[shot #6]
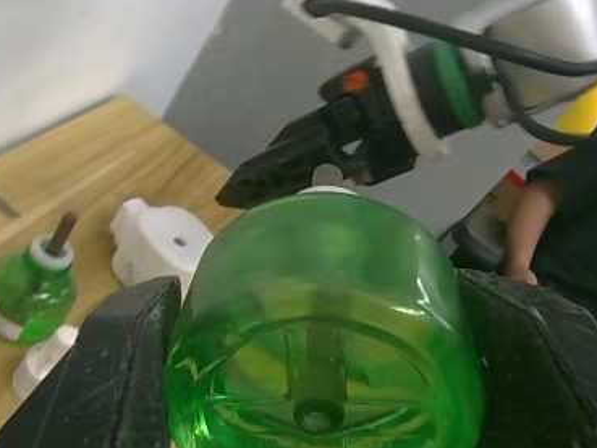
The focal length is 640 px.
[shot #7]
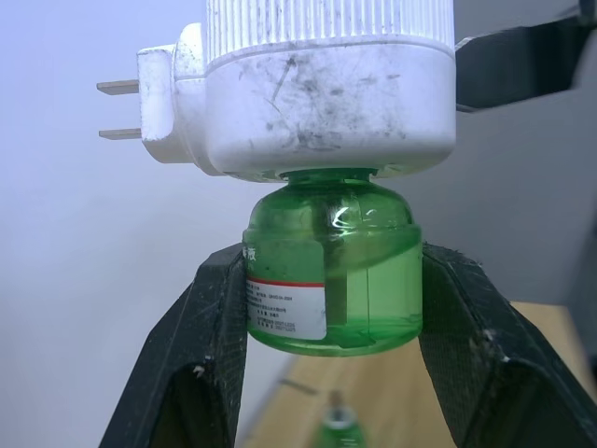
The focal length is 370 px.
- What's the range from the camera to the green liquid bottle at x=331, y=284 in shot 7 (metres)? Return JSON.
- {"value_m": 0.07}
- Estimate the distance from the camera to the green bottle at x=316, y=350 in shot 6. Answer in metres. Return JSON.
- {"value_m": 0.08}
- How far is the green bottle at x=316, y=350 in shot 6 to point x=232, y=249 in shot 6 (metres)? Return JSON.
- {"value_m": 0.02}
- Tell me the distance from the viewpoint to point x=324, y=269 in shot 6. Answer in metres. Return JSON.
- {"value_m": 0.08}
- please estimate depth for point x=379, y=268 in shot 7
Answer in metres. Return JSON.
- {"value_m": 0.07}
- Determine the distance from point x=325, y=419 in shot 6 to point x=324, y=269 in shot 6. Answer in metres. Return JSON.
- {"value_m": 0.02}
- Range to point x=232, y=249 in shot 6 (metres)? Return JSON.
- {"value_m": 0.10}
